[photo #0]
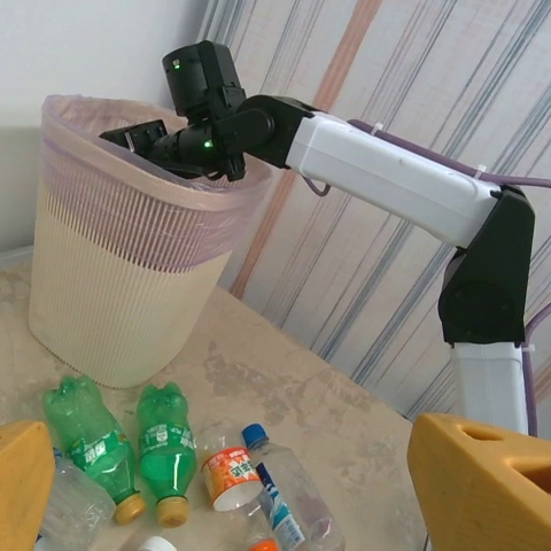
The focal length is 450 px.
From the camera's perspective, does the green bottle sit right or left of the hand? Left.
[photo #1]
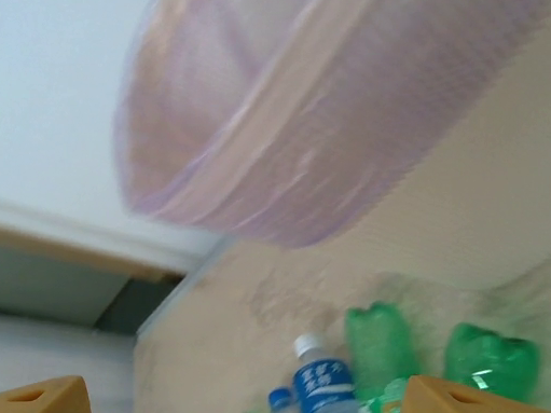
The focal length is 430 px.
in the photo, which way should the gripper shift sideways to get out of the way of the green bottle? Left.
